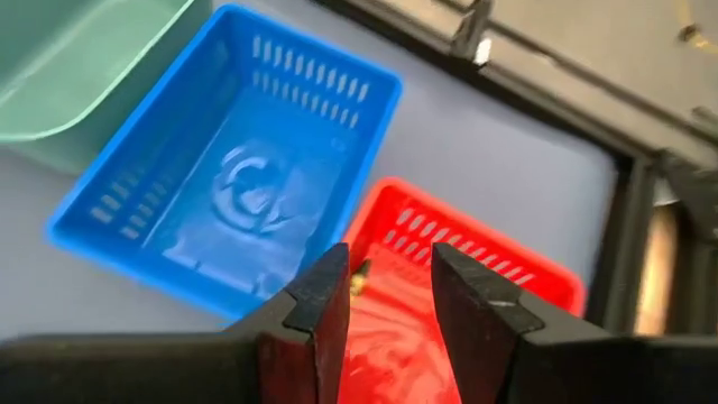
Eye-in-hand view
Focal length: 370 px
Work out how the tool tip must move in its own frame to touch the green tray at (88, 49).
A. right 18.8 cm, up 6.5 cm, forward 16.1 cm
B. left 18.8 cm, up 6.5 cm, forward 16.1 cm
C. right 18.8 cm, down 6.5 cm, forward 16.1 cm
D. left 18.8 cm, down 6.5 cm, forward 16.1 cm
B.
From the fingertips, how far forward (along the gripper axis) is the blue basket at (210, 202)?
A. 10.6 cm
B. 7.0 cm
A.
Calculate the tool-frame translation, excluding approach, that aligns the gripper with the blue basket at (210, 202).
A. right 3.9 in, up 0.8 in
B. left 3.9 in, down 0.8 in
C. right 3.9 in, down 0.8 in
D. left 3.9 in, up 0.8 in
B.
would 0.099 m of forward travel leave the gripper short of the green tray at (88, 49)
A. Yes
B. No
A.
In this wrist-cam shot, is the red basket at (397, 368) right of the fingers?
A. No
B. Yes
B.
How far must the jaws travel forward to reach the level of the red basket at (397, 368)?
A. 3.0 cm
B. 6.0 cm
B.
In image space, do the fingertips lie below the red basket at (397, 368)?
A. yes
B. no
B.
